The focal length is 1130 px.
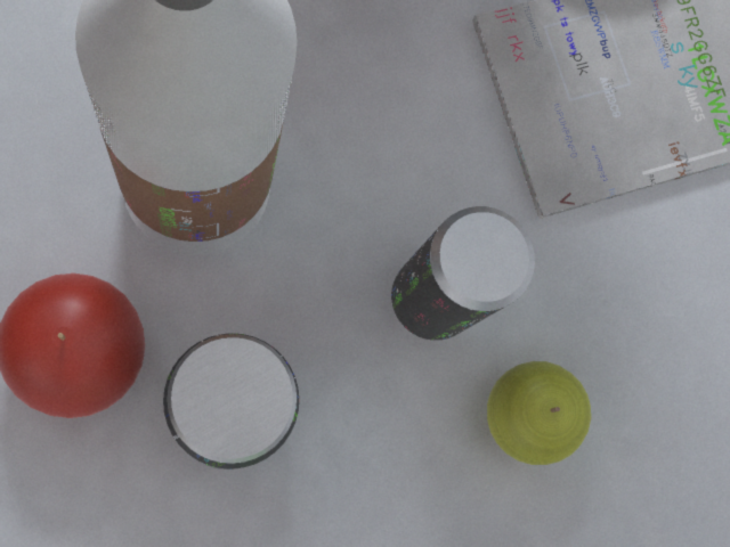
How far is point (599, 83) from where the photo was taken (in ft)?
2.345

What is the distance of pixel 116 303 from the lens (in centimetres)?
60.3

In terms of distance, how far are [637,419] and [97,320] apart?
32.9 centimetres

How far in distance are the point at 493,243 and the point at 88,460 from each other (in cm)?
26.7

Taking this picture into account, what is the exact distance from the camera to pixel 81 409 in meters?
0.598

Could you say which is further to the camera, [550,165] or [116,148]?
[550,165]

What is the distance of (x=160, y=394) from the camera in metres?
0.655

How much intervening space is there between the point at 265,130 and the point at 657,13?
1.177ft

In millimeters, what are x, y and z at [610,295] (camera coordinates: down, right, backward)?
(14, 153, -701)

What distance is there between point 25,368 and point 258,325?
14.3 centimetres

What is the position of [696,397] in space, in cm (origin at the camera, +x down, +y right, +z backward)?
(7.7, 20.5, -69.7)

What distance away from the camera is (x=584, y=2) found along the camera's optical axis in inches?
28.47

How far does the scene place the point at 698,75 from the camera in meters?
0.725

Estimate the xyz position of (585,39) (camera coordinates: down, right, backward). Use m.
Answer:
(-0.149, 0.141, -0.719)

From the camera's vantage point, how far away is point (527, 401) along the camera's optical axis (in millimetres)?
629

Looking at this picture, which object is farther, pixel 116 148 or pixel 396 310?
pixel 396 310

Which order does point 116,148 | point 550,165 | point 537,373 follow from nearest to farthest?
point 116,148 → point 537,373 → point 550,165

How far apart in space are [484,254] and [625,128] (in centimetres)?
20.6

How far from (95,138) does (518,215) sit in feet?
0.862

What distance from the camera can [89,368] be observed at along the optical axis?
23.05 inches

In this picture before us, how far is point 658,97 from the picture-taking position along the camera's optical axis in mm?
719

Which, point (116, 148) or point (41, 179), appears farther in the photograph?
point (41, 179)

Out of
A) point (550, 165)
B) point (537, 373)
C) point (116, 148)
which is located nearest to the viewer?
point (116, 148)
